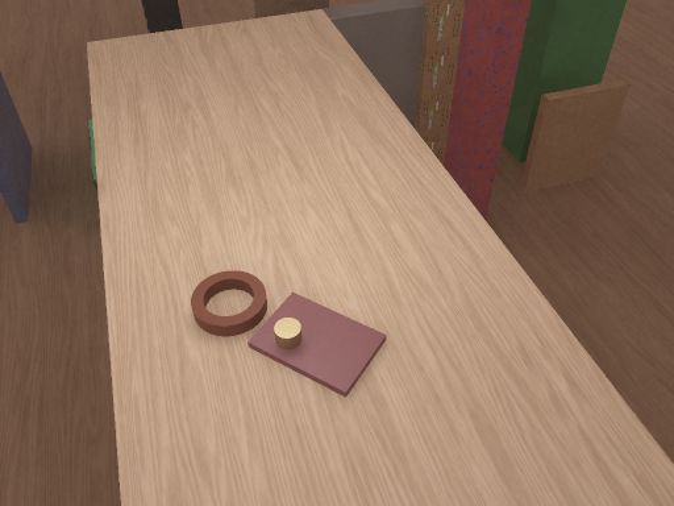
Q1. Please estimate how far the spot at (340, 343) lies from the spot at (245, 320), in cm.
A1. 14.1

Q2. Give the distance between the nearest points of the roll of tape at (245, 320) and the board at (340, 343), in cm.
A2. 1.3

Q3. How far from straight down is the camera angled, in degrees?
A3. 46

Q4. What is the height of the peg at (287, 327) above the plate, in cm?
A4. 2.5

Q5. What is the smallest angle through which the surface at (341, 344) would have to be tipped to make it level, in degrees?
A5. 0

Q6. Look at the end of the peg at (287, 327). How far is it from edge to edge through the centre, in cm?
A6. 3.8

